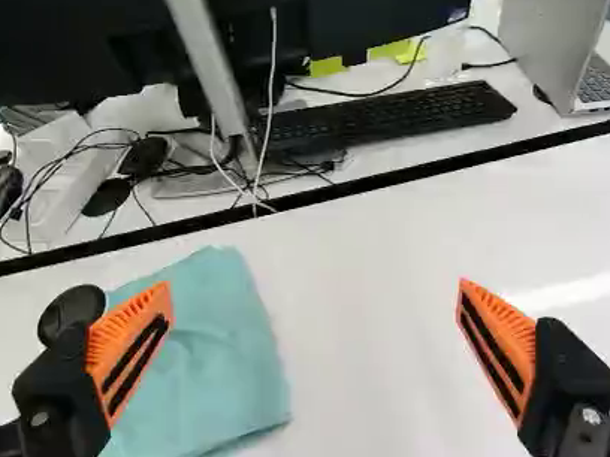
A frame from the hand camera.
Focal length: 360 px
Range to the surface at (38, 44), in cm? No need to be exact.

47 cm

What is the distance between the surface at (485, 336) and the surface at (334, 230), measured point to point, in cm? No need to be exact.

35 cm

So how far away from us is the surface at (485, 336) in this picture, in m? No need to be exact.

0.15 m

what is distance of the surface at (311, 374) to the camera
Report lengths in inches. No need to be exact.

15 in

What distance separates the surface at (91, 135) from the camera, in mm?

622 mm

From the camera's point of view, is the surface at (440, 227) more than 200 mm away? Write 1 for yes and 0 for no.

1

